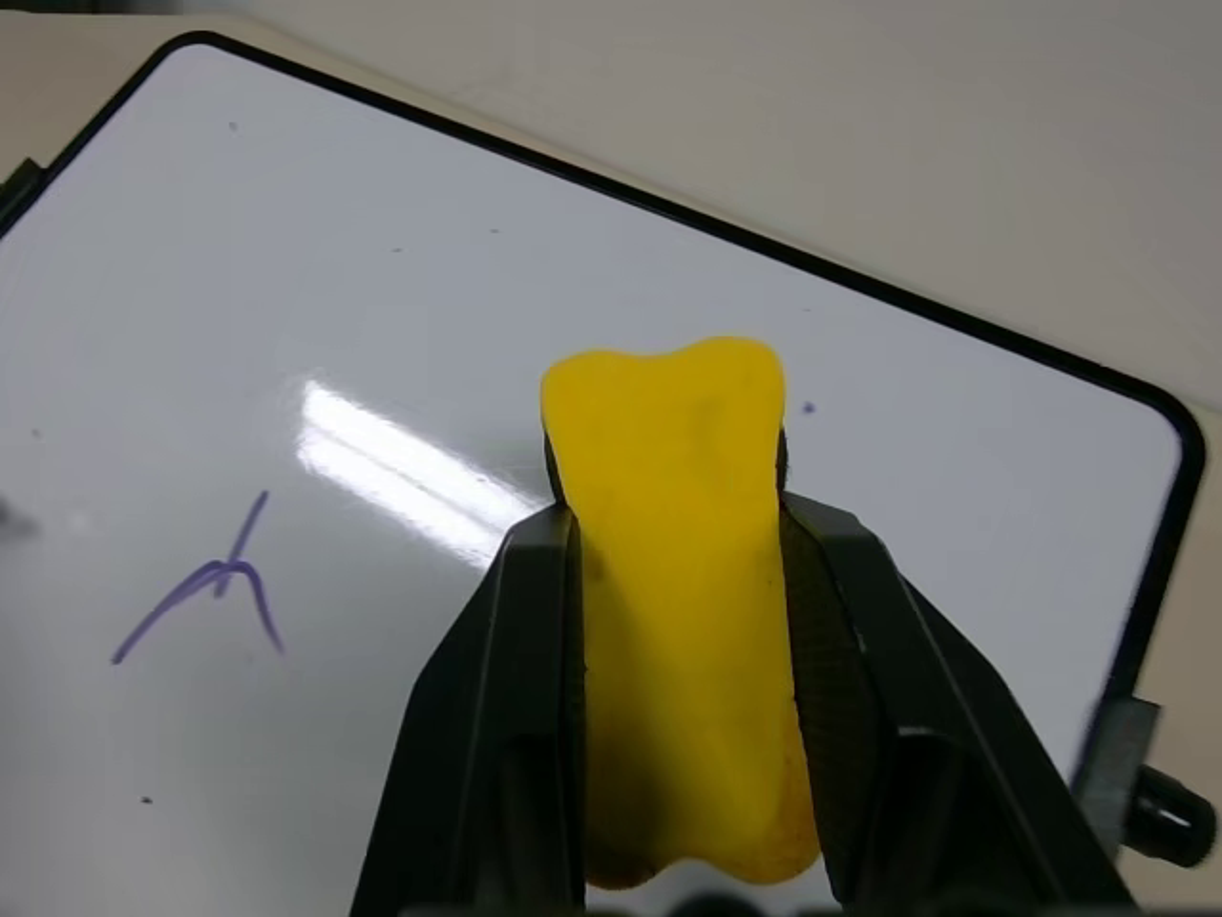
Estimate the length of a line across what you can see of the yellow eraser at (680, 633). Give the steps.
True span ≈ 6.4 cm
Edge pixels: (659, 356), (697, 857)
Span in the image = sqrt((697 - 659)^2 + (857 - 356)^2) = 502 px
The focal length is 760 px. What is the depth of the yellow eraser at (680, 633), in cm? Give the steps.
Depth = focal length * true span / span in the image = 760 * 6.4 / 502 = 9.7 cm
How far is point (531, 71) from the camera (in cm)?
20.7
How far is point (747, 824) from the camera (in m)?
0.09
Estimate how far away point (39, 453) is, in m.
0.17
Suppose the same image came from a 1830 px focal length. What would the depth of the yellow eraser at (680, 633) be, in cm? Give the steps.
Depth = focal length * true span / span in the image = 1830 * 6.4 / 502 = 23.3 cm
